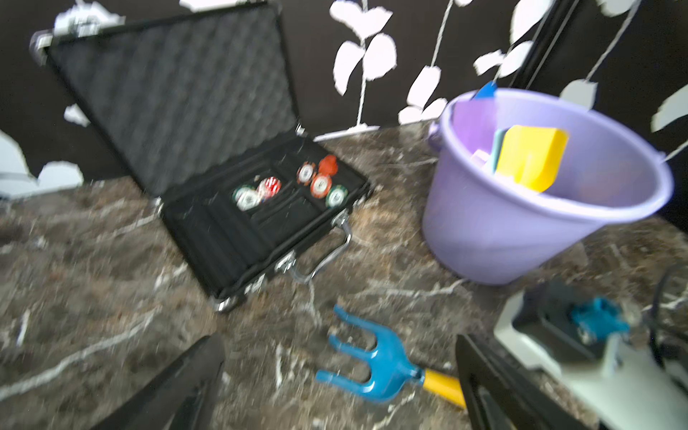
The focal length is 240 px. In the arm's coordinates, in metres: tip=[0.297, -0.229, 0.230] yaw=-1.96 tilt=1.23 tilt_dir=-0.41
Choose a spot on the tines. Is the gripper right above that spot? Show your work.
Tines: pixel (335, 377)
Going straight down, the gripper lands at: (329, 412)
Error right in the image ≈ 0.005 m
Error up in the image ≈ 0.028 m
Image right, in the arm's axes = (cos(yaw), sin(yaw)) = (cos(-1.96), sin(-1.96)) = (-0.379, -0.925)
Image up, in the arm's axes = (-sin(yaw), cos(yaw)) = (0.925, -0.379)
Move = error right × image right + error up × image up = 0.005 × (-0.379, -0.925) + 0.028 × (0.925, -0.379) = (0.024, -0.015) m
Target = tip + move = (0.297, -0.229) + (0.024, -0.015) = (0.321, -0.244) m
Length of the move = √(0.024² + (-0.015)²) = 0.028 m
Lined up (within 0.02 m)? 0.028 ≥ 0.02, so no
